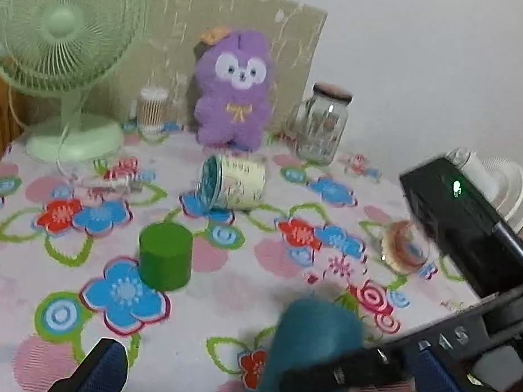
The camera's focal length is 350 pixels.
Q: To line the green cup up vertically with the green fan in the picture, must the green cup slide to the left?
A: yes
Q: Suppose the image is cut in two down the middle and only the right piece is saved. Is the green cup in the saved piece?
A: no
Q: Which side of the frame should the arm head for if it wants to avoid the green fan: left or right?
A: right
